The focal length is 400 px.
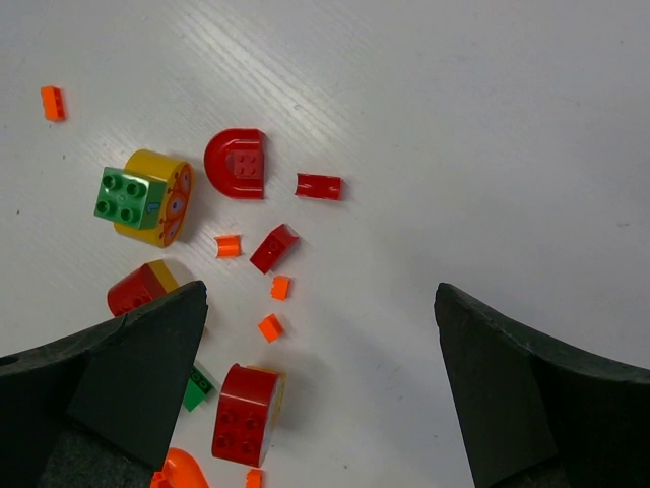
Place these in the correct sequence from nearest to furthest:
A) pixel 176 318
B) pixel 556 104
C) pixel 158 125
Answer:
pixel 176 318 → pixel 556 104 → pixel 158 125

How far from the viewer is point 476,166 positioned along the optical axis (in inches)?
10.76

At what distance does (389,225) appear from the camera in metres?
0.283

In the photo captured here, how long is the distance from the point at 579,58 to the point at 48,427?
1.065 feet

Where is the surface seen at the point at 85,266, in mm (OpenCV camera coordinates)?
(-194, 20, 310)

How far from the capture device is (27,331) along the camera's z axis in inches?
12.62

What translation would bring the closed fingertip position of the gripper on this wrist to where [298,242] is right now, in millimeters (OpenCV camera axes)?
(-20, -18, 141)

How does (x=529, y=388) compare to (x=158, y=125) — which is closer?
(x=529, y=388)

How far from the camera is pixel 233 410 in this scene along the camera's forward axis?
0.248 m

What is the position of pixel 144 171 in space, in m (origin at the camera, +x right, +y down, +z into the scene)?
(-0.121, -0.045, 0.255)

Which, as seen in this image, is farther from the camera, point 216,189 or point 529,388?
point 216,189

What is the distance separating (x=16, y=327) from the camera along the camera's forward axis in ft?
1.054

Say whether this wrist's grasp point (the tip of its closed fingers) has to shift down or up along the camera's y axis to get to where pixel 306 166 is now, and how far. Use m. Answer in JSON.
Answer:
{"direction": "up", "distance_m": 0.072}

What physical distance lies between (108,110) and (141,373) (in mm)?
264

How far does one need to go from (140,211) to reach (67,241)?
0.382 feet

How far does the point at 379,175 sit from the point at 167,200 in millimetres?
145

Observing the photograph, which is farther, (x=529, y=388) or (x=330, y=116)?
(x=330, y=116)

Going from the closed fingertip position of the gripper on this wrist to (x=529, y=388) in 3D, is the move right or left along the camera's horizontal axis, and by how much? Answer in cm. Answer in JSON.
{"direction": "right", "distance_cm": 4.3}

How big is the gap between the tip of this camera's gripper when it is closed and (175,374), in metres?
0.056

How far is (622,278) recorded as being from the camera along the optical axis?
0.270m

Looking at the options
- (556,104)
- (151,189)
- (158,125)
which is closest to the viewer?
(151,189)

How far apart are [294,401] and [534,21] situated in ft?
1.034

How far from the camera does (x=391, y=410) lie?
0.968 ft

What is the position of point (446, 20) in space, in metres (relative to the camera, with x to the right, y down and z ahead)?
(0.076, -0.149, 0.267)

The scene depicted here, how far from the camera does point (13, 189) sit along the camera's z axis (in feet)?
1.018

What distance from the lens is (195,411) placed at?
312 millimetres

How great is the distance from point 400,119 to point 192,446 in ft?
0.974
